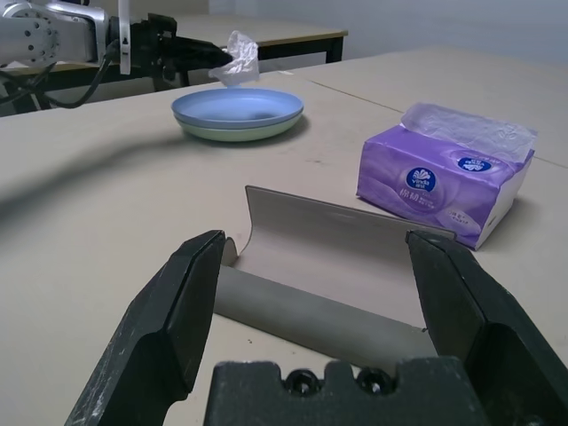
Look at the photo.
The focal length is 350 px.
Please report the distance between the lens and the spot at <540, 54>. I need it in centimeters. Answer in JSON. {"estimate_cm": 105.6}
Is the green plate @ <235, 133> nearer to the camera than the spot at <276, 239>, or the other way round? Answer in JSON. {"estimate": "spot at <276, 239>"}
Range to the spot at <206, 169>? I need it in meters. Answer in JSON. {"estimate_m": 0.414}
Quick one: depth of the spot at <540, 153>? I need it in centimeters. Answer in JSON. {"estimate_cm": 45.8}
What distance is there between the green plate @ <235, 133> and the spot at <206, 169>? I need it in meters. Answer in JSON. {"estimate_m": 0.066}
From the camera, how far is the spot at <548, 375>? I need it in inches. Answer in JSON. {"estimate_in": 2.5}
